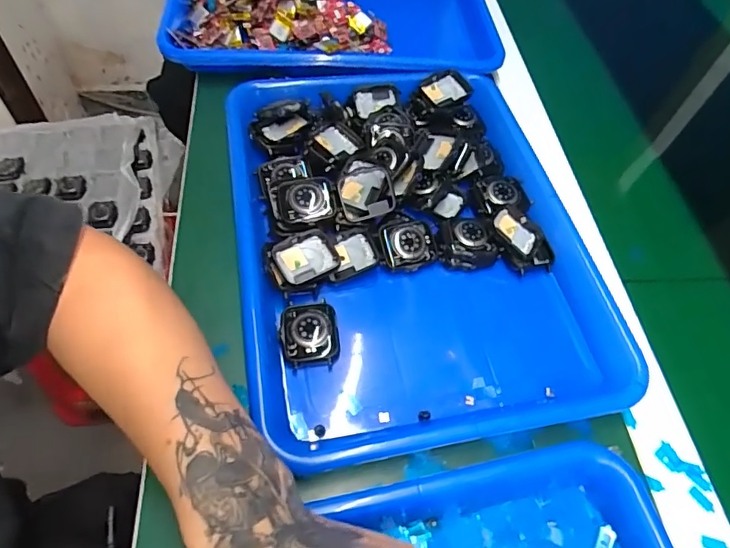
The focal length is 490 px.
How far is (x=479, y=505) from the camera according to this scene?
0.917ft

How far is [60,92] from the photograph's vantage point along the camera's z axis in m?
1.232

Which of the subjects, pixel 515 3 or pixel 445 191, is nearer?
pixel 445 191

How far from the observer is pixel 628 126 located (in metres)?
0.868

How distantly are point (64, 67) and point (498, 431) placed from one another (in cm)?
149.8

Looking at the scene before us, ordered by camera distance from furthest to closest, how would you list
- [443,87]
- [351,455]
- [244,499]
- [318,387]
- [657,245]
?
1. [657,245]
2. [443,87]
3. [318,387]
4. [351,455]
5. [244,499]

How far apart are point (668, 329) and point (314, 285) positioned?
39.57 inches

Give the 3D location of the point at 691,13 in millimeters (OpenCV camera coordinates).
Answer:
(473, -377, 713)

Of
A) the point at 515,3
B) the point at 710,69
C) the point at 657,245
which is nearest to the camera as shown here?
the point at 515,3

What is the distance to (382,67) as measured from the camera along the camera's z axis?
45.7 cm

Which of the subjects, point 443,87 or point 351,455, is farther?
point 443,87

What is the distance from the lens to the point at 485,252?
1.191ft

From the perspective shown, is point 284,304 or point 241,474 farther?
point 284,304

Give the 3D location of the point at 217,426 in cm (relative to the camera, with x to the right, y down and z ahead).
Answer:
(-7.0, 7.3, 23.5)

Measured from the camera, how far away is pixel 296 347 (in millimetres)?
319

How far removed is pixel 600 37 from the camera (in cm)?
74.3

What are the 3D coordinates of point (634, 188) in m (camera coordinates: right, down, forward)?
(0.522, -0.165, 0.954)

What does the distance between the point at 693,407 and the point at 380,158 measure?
40.07 inches

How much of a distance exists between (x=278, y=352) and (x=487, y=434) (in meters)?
0.140

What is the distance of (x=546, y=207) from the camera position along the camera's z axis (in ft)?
1.287

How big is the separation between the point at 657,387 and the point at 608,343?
0.055 meters

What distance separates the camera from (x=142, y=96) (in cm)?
137.9

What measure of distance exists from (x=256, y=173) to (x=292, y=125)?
57 millimetres
